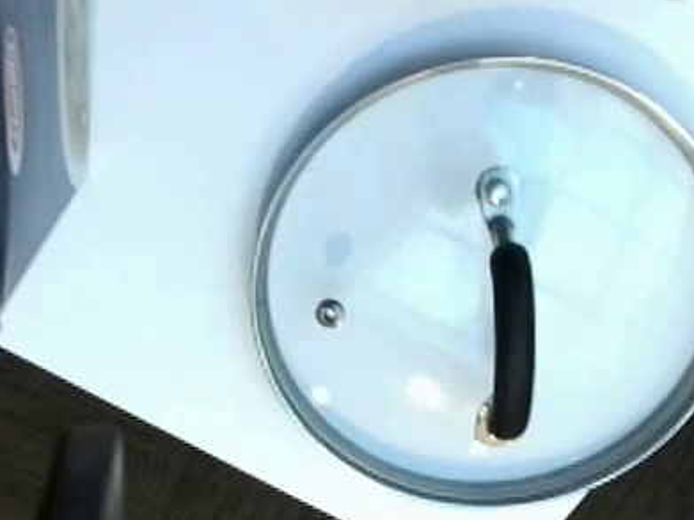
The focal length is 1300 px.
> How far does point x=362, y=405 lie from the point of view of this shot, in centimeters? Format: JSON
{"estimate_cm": 48}
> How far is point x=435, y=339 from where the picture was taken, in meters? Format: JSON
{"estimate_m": 0.47}
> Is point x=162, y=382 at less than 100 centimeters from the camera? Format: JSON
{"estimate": true}
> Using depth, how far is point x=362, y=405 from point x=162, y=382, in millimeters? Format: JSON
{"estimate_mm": 75}
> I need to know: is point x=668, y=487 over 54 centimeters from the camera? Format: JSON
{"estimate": true}
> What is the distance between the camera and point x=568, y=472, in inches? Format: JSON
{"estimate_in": 19}
